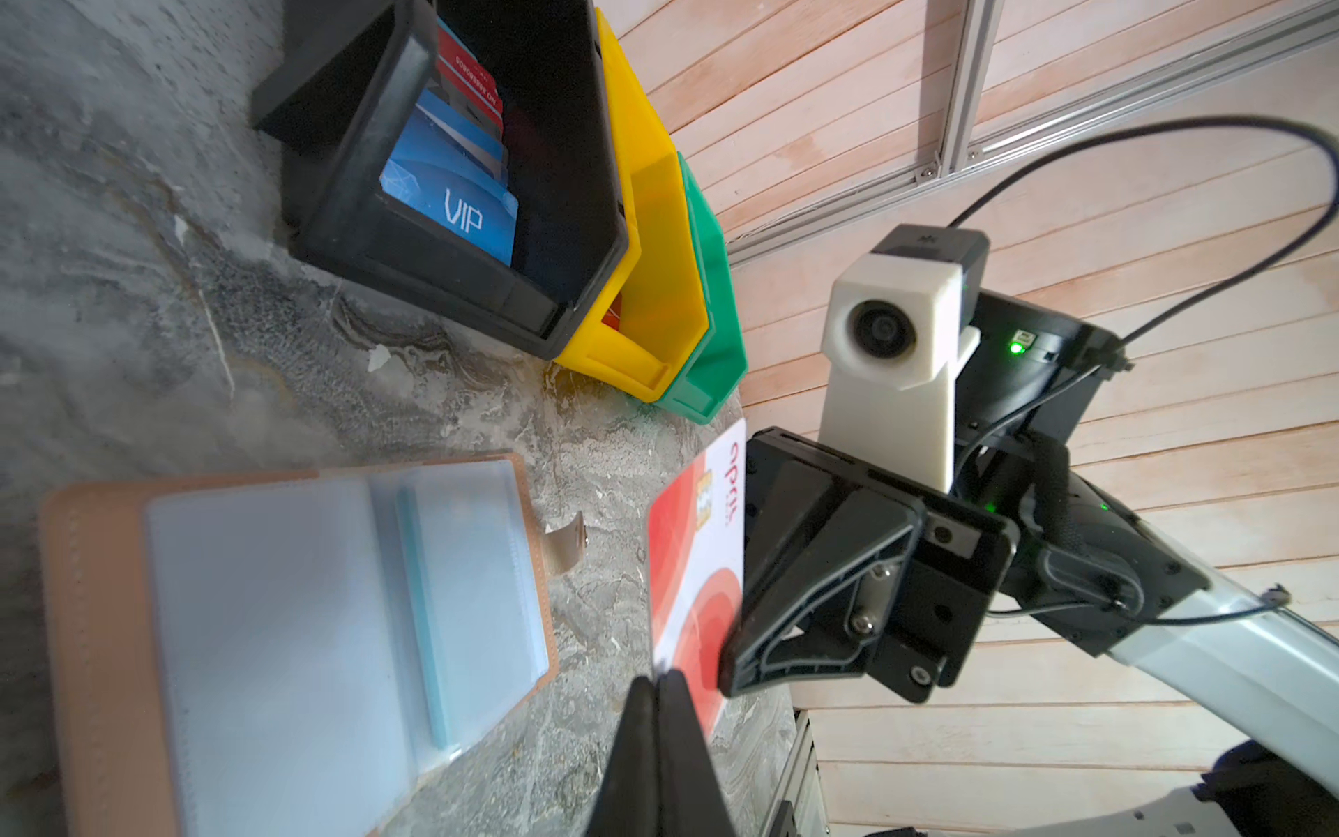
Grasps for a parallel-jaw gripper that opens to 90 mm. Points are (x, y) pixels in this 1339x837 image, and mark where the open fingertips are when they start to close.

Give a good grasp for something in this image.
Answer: [[542, 505], [572, 589]]

